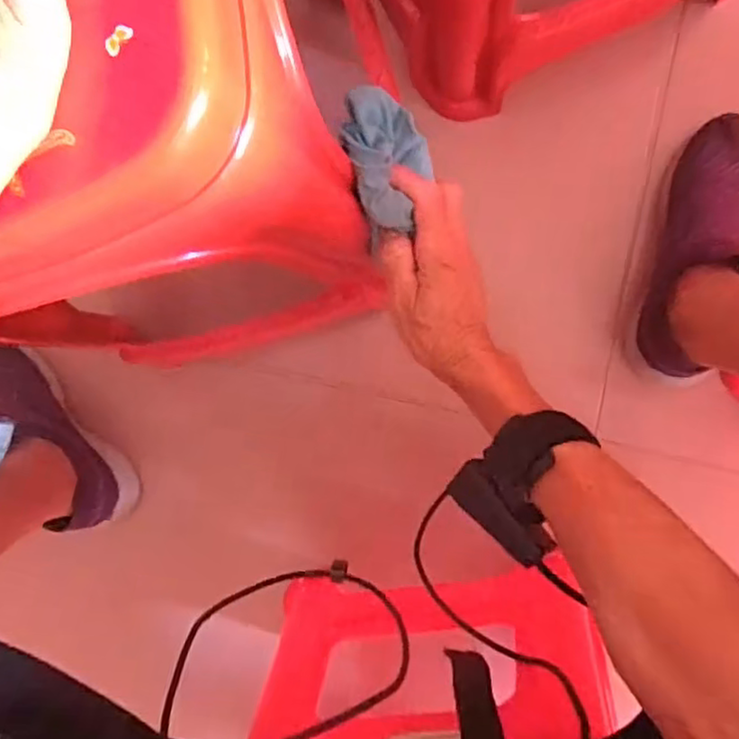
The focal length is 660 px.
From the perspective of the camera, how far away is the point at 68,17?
0.765ft

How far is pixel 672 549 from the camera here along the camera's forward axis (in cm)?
29.9

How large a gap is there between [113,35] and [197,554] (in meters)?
0.558

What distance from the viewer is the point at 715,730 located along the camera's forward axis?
258 mm

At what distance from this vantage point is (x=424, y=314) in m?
0.412

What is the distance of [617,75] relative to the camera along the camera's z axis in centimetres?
62.4

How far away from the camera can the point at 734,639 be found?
0.877 feet

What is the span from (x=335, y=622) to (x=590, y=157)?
51.1cm

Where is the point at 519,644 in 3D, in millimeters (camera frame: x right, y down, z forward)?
(117, 210, 525)

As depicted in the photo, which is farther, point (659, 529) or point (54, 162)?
point (659, 529)

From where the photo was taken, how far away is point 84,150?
244 millimetres

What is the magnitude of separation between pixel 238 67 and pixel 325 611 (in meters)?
0.507

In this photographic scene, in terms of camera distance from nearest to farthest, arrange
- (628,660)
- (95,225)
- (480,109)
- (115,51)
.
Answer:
(115,51)
(95,225)
(628,660)
(480,109)

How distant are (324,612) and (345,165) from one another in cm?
42.2

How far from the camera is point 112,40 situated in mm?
235

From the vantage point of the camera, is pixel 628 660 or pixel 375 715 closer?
pixel 628 660

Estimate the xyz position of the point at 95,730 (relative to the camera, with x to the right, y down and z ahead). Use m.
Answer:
(-0.153, 0.201, 0.392)

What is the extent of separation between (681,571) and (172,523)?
545 millimetres

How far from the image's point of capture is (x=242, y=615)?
25.17 inches

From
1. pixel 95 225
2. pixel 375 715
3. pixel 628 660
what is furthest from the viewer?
pixel 375 715

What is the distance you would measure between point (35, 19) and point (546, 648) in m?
0.503

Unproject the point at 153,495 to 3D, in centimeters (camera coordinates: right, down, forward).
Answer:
(-22.6, 13.0, 71.4)

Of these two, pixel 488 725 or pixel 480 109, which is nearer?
pixel 488 725
